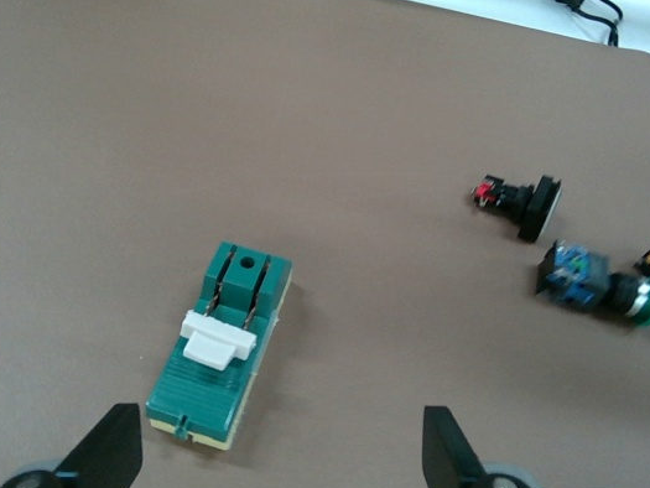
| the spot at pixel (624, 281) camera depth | 13.4 inches |
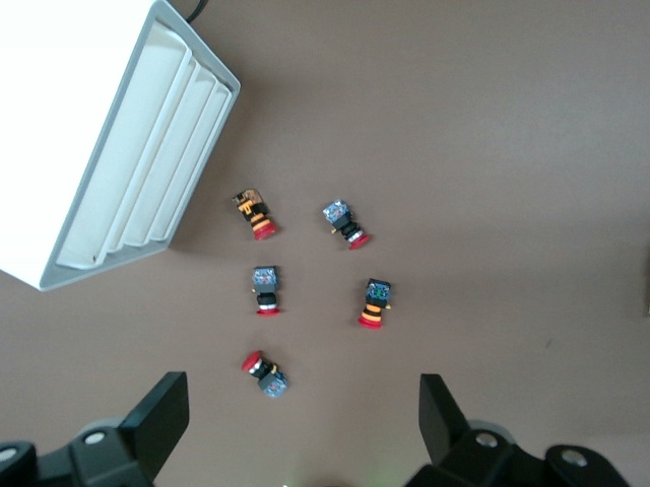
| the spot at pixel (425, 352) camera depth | 25.8 inches |
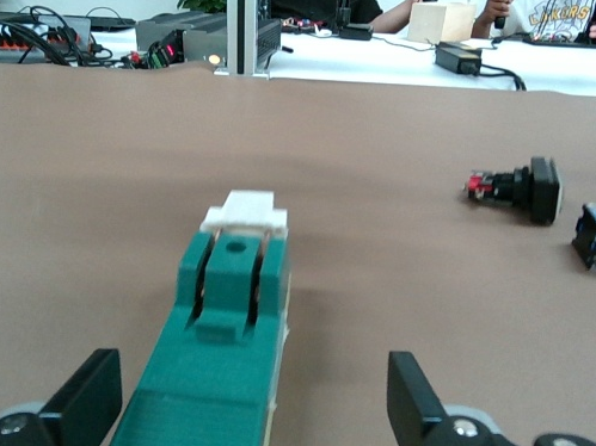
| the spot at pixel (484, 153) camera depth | 17.8 inches |
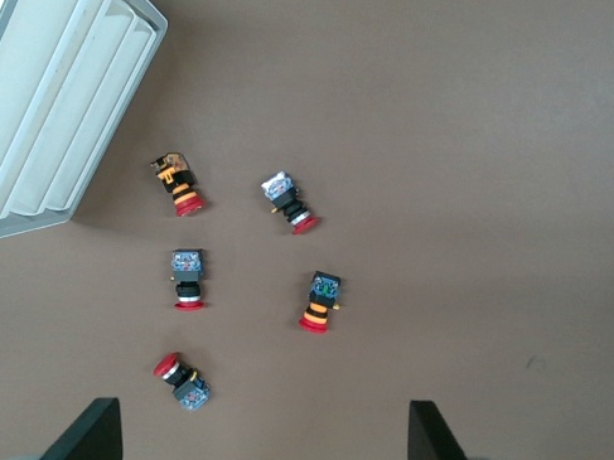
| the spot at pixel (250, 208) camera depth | 24.9 inches |
